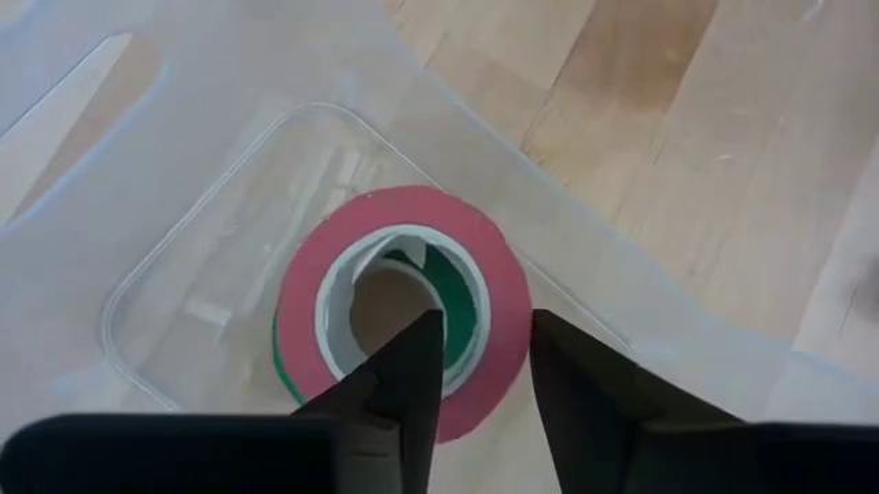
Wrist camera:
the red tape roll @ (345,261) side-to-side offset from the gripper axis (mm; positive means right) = -34
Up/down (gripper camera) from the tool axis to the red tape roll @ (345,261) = up
